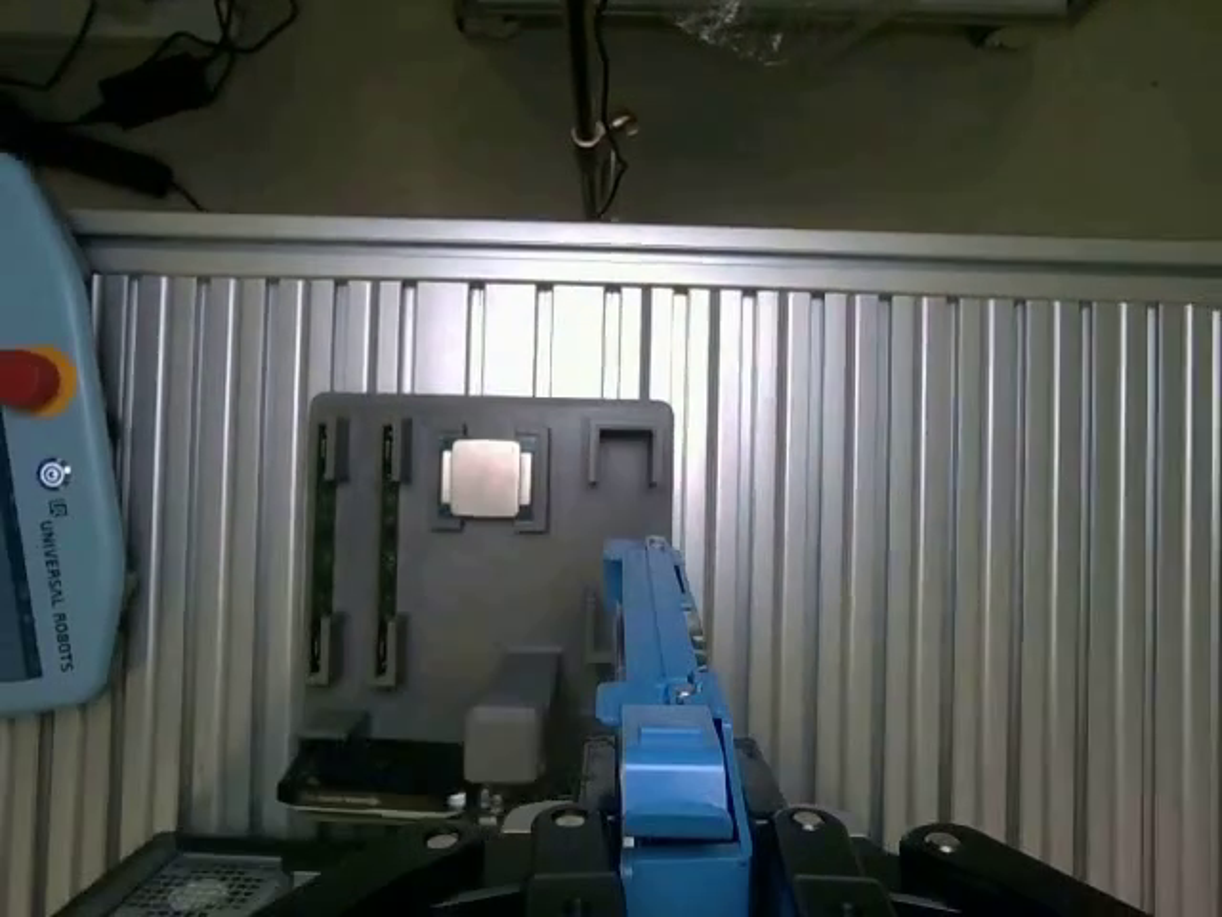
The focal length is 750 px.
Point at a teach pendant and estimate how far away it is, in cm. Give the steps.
Pixel: (48, 438)
Endpoints: (63, 224), (63, 707)
Size in pixels = 707 − 224 = 483 px
True size ≈ 25.6 cm
Distance from the camera = focal length × true size ÷ size in pixels = 750 × 25.6 ÷ 483 = 39.8 cm
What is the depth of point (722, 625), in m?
0.429
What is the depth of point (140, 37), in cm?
125.6
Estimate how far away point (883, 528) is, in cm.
43.6
